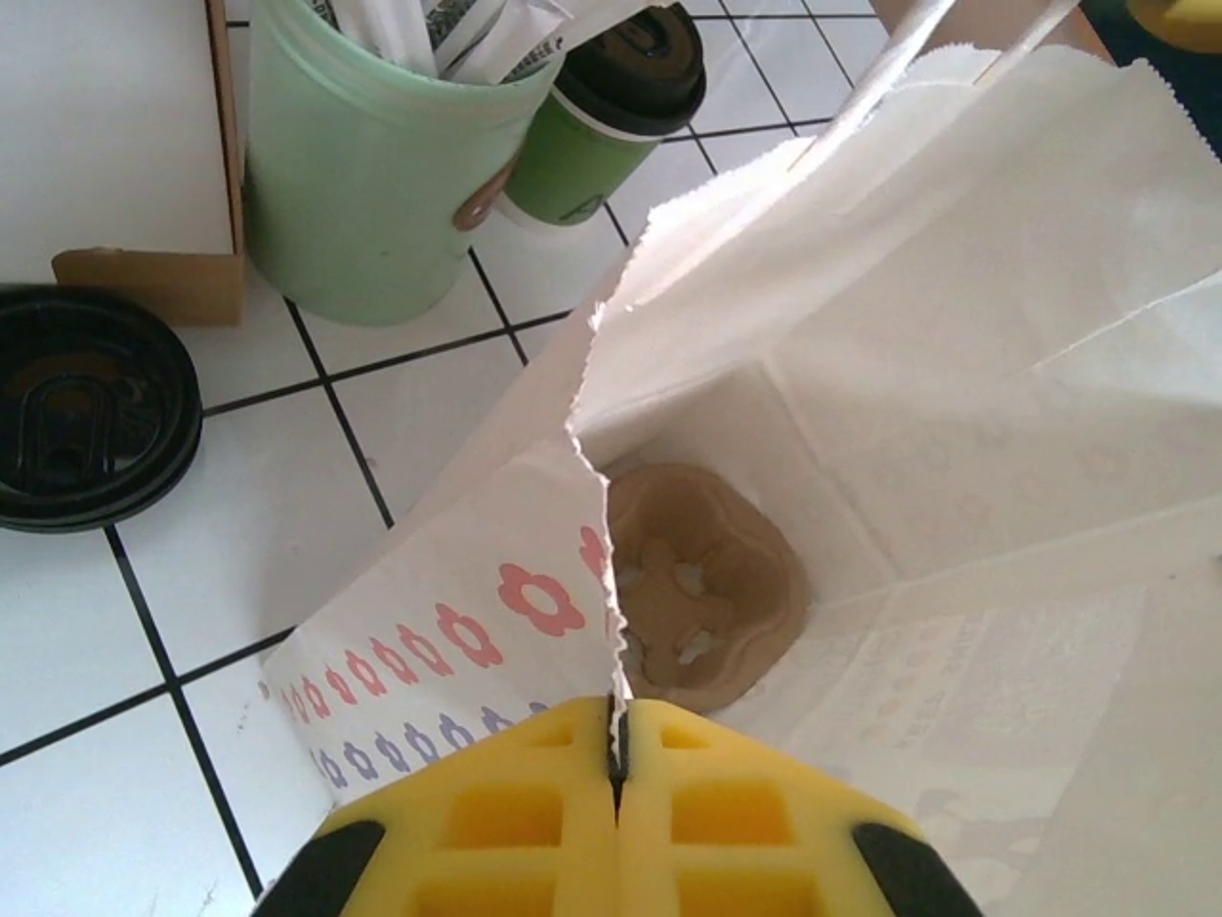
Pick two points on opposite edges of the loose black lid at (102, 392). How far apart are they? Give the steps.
True span ~ 8.9 cm
Endpoints: (102, 291), (102, 526)
Apparent span = 526 - 291 = 235 px
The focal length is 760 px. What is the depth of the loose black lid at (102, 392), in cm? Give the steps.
Depth = focal length * true span / apparent span = 760 * 8.9 / 235 = 28.8 cm
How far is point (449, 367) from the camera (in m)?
0.377
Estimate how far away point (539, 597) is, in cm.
10.9
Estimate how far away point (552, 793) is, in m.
0.071
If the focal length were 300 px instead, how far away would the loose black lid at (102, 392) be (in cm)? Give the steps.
Depth = focal length * true span / apparent span = 300 * 8.9 / 235 = 11.4 cm
